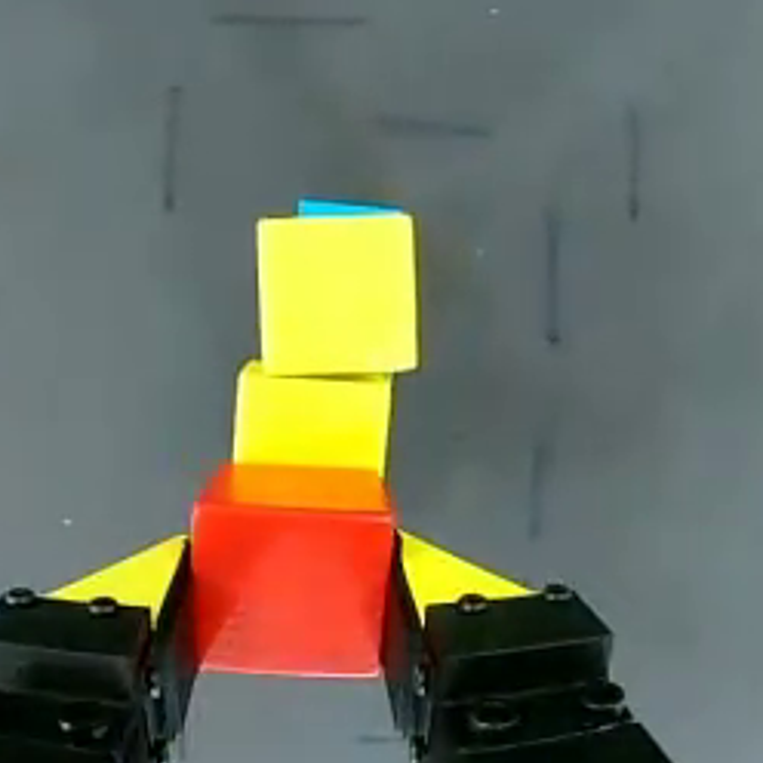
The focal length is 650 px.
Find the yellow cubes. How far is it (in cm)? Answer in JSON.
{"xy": [336, 293], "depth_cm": 12.3}
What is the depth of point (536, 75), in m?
0.210
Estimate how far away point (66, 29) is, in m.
0.209
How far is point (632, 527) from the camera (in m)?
0.214
